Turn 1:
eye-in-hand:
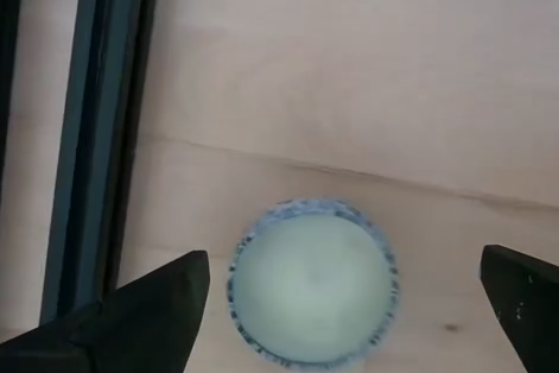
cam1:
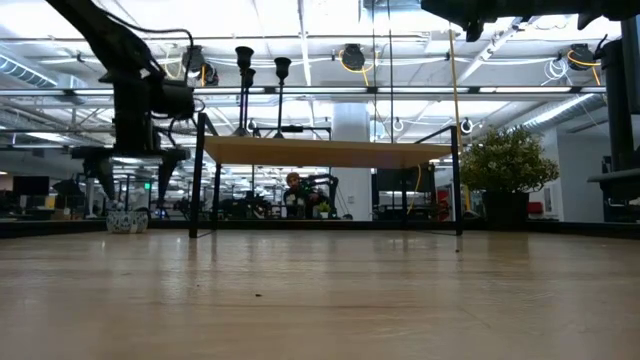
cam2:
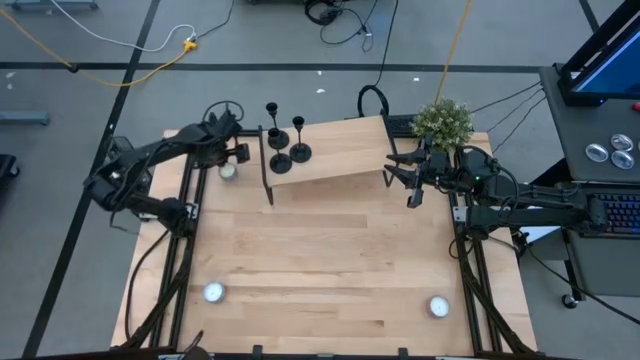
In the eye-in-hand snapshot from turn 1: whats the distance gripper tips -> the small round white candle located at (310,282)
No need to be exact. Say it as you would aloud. Three centimetres.
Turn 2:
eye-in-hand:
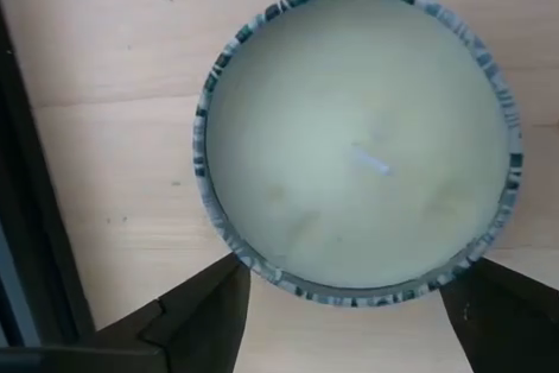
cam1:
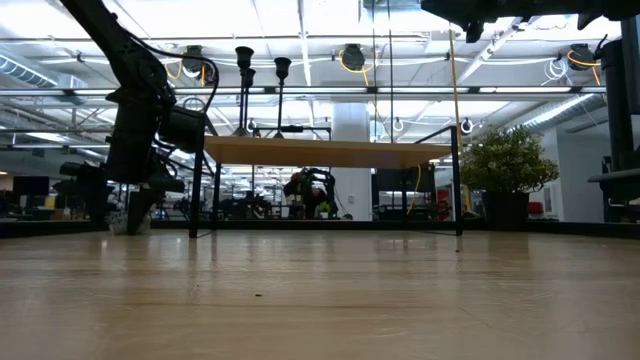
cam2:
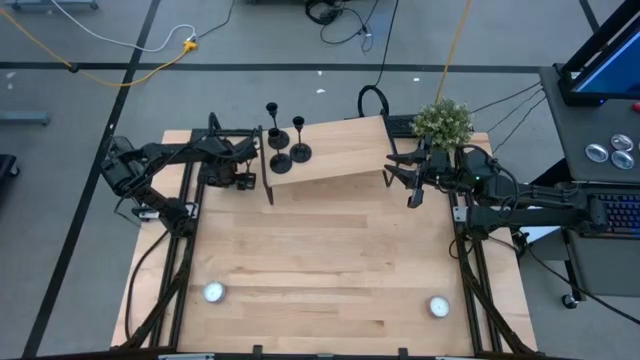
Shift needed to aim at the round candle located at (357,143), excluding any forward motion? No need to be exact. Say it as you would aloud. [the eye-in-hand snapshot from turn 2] Right: zero centimetres, up: four centimetres.
